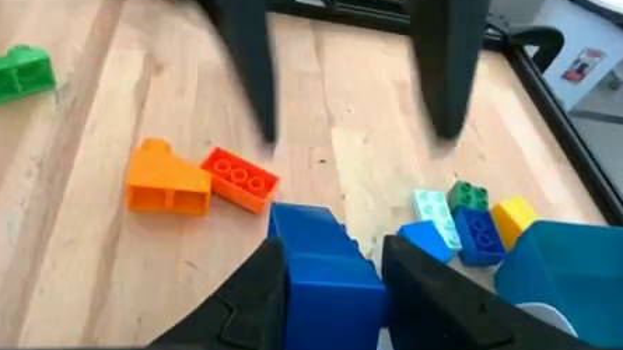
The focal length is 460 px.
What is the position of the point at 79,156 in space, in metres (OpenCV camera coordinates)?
(-0.196, -0.016, 0.371)

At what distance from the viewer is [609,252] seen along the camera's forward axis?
1.375 feet

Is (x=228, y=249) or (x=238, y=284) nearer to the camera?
(x=238, y=284)

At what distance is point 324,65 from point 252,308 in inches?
19.90

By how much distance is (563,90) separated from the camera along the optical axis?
206.5cm

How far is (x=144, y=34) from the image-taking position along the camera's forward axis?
0.499 meters

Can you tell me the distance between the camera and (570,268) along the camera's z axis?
42.3 cm

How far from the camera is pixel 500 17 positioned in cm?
71.5

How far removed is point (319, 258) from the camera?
0.318 feet

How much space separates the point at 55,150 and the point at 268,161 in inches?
7.20

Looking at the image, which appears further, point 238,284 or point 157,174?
point 157,174

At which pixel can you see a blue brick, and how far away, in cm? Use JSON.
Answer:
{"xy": [328, 294], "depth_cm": 8.6}

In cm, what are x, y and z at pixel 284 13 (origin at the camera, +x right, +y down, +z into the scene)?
(-3.6, -21.5, 60.1)

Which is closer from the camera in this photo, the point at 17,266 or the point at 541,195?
the point at 17,266

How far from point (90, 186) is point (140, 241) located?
0.217 ft

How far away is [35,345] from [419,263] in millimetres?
281

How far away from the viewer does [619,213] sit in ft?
1.596

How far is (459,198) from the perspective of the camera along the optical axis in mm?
434
